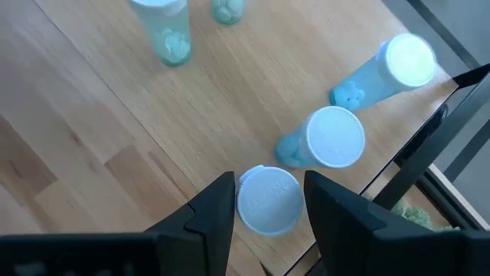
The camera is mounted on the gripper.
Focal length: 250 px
Question: Starting your eye at the white cap located at column 269, row 202 in the image and moving it to the bottle located at column 399, row 70, does your gaze move left or right?
Answer: right

Question: Cropping slivers off the image's upper edge, which object is lost sooner, the white cap located at column 269, row 202 or the bottle located at column 399, row 70?
Answer: the bottle

Question: With a barrier placed midway between the white cap located at column 269, row 202 and the bottle located at column 399, row 70, which side of it in the image, right or left, would the arm reach to grab the white cap located at column 269, row 202?
Answer: left

